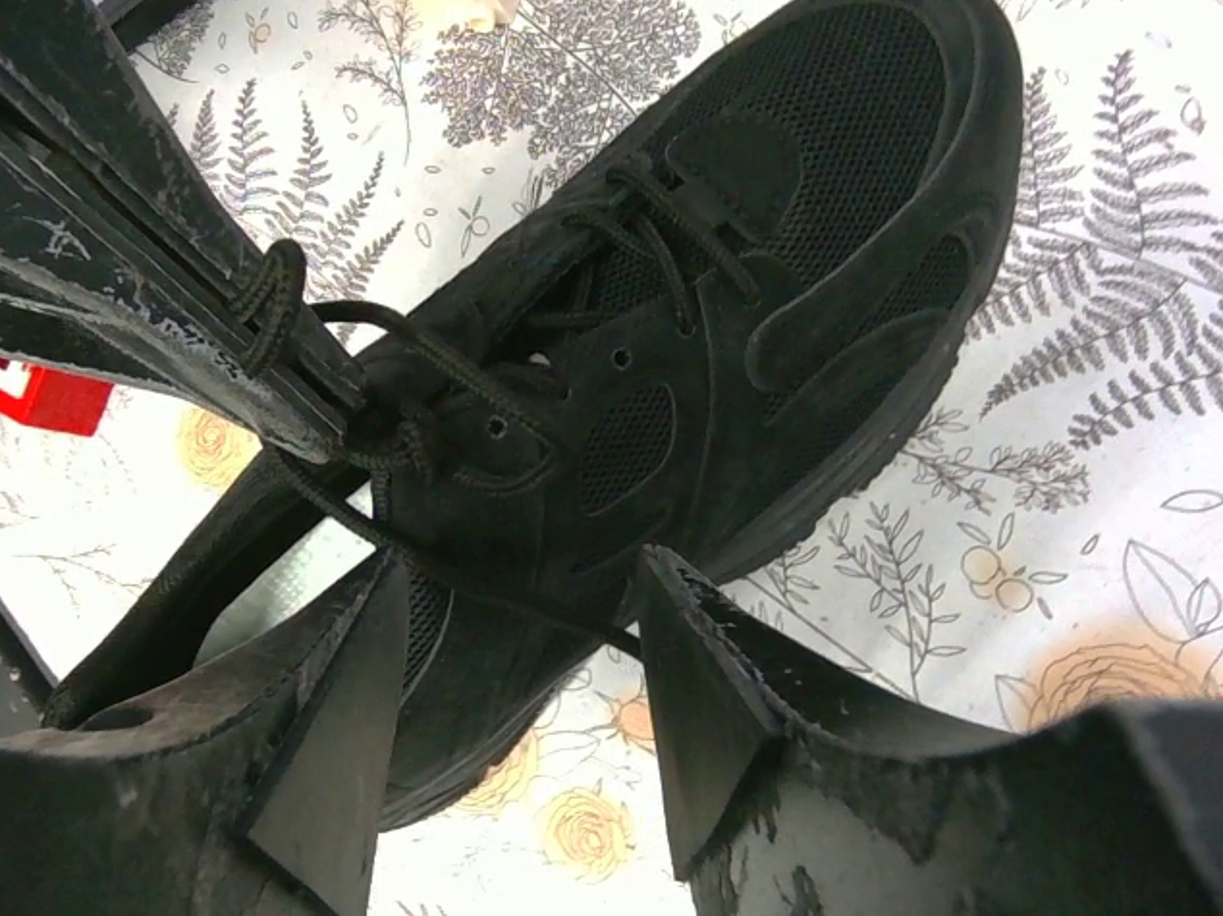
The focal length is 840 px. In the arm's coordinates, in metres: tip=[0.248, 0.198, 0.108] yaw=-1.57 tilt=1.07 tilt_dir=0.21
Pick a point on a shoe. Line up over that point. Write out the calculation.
Shoe: pixel (668, 375)
Spot straight below the gripper: (567, 569)
Gap right in the image ~ 0.022 m
Gap up in the image ~ 0.040 m
Image right, in the arm's axes = (cos(yaw), sin(yaw)) = (cos(-1.57), sin(-1.57)) = (0.001, -1.000)
Image up, in the arm's axes = (-sin(yaw), cos(yaw)) = (1.000, 0.001)
Move = gap right * image right + gap up * image up = 0.022 * (0.001, -1.000) + 0.040 * (1.000, 0.001) = (0.040, -0.022) m
Goal = tip + move = (0.248, 0.198) + (0.040, -0.022) = (0.288, 0.176) m
Distance to move = sqrt(0.040**2 + (-0.022)**2) = 0.046 m
Lined up already (within 0.02 m)? 0.046 >= 0.02, so no
